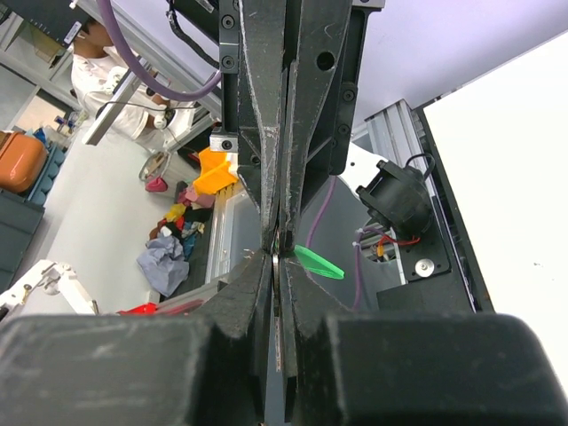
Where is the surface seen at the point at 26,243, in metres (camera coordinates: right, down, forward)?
(-1.355, 0.168, 1.828)

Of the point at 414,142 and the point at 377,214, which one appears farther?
the point at 414,142

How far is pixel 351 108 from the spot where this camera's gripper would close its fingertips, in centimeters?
9.4

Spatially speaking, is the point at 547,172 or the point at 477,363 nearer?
the point at 477,363

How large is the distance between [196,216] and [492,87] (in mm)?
2208

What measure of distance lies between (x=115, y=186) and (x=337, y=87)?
2585 millimetres

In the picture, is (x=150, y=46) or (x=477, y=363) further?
(x=150, y=46)

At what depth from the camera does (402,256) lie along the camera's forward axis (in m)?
0.572

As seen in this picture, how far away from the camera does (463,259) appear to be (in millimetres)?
516

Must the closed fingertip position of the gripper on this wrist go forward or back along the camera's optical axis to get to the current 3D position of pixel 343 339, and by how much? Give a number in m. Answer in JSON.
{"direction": "back", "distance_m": 0.112}

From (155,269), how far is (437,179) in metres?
2.099

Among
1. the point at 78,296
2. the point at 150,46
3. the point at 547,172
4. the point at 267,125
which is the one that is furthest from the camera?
the point at 78,296

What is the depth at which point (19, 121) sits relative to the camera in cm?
235.6

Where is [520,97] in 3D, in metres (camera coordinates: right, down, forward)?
(0.394, -0.189, 0.571)

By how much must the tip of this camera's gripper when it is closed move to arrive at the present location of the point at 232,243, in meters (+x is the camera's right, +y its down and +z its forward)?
(-0.123, 0.062, 0.745)

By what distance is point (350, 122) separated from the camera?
0.192 meters

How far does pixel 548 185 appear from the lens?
0.483 meters

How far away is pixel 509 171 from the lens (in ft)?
1.727

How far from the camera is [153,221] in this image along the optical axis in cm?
258.3

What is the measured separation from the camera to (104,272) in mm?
2168

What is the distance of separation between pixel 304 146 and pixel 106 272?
2.357 metres

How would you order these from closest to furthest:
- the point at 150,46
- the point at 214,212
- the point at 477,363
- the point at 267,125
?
the point at 477,363
the point at 267,125
the point at 150,46
the point at 214,212

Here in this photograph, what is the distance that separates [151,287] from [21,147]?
1.141 metres

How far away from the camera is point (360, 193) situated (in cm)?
49.6

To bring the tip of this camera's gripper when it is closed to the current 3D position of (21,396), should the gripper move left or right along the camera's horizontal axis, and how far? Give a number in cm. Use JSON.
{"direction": "left", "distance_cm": 1.9}

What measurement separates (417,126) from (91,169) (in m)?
2.310

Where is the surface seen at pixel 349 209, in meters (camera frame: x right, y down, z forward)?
(0.133, -0.006, 0.697)
